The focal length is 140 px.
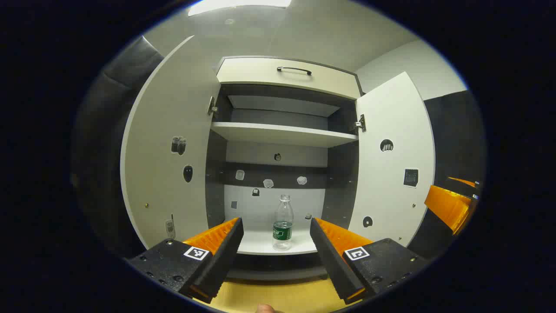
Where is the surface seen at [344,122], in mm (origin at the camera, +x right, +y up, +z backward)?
(260, 160, -477)

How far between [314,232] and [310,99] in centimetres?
47.8

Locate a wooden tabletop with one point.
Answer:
(278, 298)

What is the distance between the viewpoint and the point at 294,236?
465 mm

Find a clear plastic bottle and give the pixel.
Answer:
(282, 224)

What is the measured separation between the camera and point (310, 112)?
0.59 meters

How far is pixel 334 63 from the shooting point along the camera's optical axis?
51.62 inches

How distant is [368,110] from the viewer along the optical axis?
33.1 centimetres

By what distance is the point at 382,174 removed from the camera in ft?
0.89

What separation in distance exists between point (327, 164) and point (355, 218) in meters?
0.33

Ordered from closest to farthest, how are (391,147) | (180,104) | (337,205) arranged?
(180,104) < (391,147) < (337,205)

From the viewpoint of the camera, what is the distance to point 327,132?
1.318 ft

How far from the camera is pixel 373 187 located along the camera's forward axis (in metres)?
0.29

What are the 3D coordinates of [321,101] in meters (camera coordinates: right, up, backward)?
(0.164, 0.241, -0.458)

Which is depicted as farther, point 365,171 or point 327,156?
point 327,156

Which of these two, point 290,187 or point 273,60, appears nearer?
point 273,60

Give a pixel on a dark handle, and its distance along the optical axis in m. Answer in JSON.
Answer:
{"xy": [295, 69], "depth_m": 0.374}

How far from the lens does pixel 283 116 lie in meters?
0.62

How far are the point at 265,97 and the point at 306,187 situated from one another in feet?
1.53

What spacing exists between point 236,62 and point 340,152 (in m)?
0.55
